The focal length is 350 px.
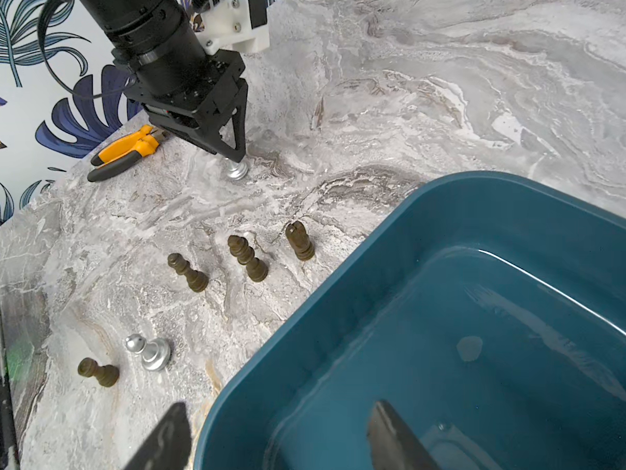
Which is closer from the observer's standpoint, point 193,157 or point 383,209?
point 383,209

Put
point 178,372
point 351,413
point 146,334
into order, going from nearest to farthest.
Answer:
point 351,413 → point 178,372 → point 146,334

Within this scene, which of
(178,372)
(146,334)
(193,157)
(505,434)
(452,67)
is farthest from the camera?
(193,157)

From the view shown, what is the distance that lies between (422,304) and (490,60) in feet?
0.877

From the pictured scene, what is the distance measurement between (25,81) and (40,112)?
4.5 centimetres

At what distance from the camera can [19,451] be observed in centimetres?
27.6

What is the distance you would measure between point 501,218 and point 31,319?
1.476 feet

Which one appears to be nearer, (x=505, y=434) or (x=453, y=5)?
(x=505, y=434)

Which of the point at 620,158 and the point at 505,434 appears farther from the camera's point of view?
the point at 620,158

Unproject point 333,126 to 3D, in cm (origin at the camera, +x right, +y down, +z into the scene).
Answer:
(2.1, -11.2, 38.4)

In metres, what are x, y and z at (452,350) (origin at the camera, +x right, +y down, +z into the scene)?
(0.087, 0.068, 0.233)

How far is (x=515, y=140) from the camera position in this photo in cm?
31.3

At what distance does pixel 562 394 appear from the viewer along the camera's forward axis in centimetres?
20.8

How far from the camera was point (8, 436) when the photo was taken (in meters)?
0.286

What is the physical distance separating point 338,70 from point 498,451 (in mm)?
390

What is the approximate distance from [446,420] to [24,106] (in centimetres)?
64.9

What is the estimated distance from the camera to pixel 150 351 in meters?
0.275

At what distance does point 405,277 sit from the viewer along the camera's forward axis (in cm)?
26.2

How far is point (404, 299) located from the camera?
258 mm

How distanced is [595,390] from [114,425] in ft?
1.049

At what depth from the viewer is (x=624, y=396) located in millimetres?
202

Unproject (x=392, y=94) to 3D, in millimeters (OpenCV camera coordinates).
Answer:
(85, -145, 387)

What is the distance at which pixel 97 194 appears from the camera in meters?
0.435
